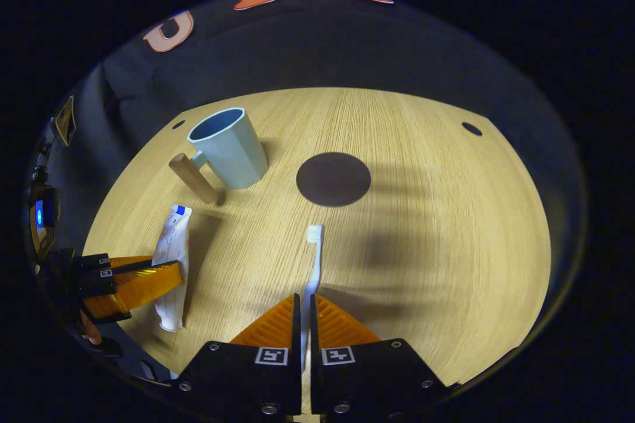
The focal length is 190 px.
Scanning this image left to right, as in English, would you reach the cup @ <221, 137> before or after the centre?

before

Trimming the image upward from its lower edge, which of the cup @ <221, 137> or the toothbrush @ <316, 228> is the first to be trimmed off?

the toothbrush

